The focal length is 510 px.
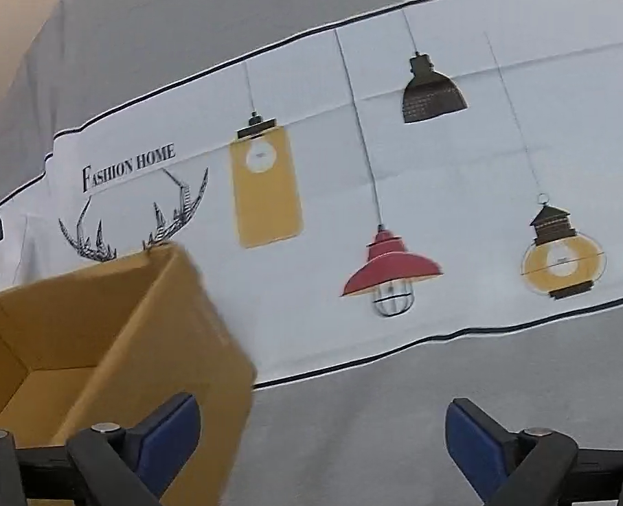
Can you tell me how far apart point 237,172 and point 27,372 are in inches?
12.36

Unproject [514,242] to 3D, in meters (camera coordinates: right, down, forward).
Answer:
(0.158, -0.010, 0.378)

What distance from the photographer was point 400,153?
1.428 ft

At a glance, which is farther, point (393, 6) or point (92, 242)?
point (92, 242)

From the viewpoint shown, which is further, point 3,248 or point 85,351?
point 3,248

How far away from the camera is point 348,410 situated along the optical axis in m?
0.337

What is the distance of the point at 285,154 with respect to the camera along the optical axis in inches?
18.62

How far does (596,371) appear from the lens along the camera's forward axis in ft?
0.884

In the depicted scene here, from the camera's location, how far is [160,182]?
515 mm

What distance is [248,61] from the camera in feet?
1.635

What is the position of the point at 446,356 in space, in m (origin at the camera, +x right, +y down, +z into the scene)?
(0.092, 0.070, 0.336)

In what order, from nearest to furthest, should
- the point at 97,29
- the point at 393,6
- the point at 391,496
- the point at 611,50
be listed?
1. the point at 391,496
2. the point at 611,50
3. the point at 393,6
4. the point at 97,29

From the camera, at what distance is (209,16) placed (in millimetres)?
519

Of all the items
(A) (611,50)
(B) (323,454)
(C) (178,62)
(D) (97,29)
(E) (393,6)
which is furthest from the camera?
(D) (97,29)

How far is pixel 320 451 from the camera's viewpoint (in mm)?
316

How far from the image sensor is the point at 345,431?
0.322 meters

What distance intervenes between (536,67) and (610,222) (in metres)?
0.156

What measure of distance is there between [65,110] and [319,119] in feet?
1.118

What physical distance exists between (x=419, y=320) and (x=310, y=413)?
107 millimetres

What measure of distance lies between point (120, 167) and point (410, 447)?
421mm

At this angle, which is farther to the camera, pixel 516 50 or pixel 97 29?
pixel 97 29

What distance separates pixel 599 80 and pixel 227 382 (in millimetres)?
400

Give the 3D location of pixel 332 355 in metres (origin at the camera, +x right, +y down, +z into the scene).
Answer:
(0.016, 0.079, 0.393)
